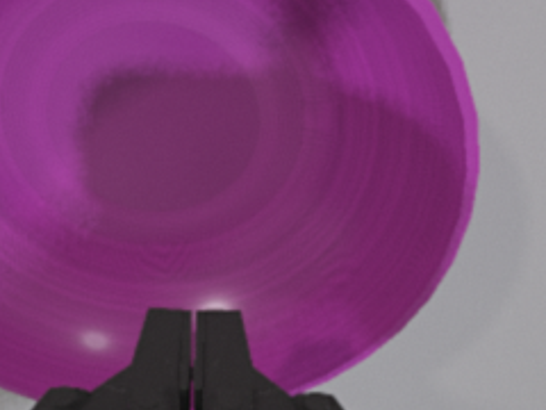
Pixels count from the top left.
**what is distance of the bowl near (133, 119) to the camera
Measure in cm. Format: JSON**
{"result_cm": 20.0}

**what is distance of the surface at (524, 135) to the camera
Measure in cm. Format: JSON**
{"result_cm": 22.4}

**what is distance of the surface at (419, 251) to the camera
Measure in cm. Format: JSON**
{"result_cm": 18.6}

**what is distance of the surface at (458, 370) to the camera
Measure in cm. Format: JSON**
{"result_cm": 29.4}

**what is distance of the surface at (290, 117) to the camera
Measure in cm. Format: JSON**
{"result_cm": 20.3}

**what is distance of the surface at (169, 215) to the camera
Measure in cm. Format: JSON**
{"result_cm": 22.3}

